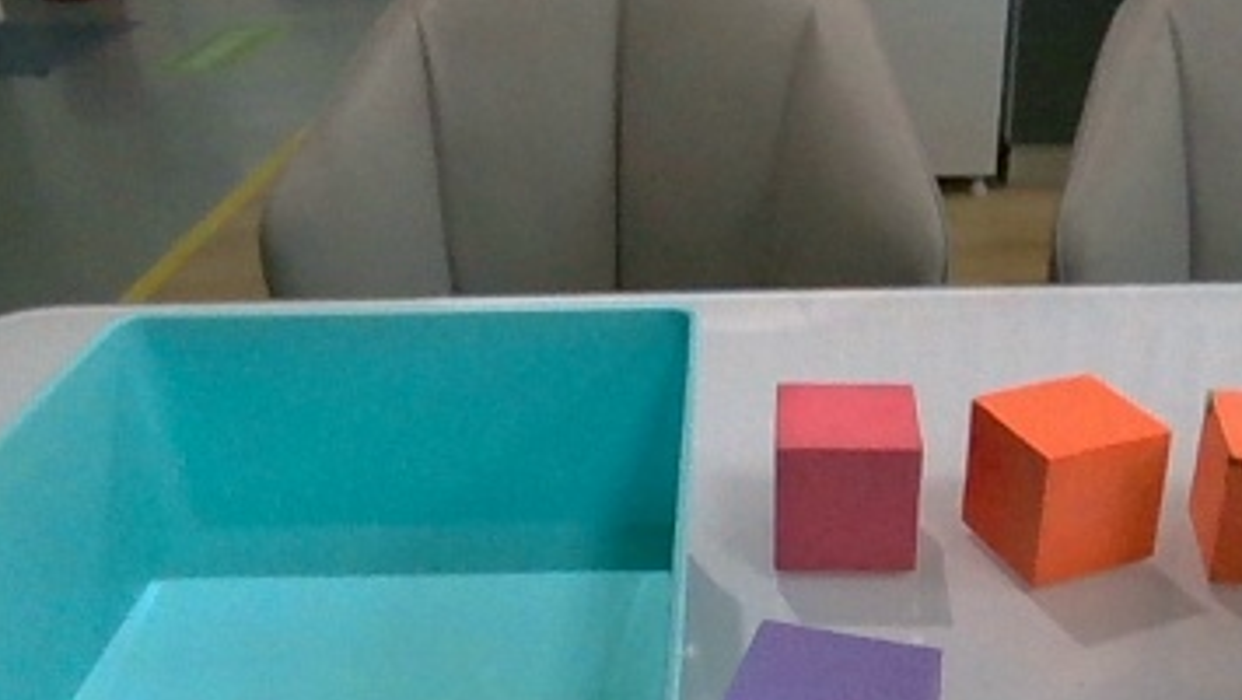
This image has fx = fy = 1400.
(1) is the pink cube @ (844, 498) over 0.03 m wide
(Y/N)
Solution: Y.
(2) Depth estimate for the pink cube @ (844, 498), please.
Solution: 56.4 cm.
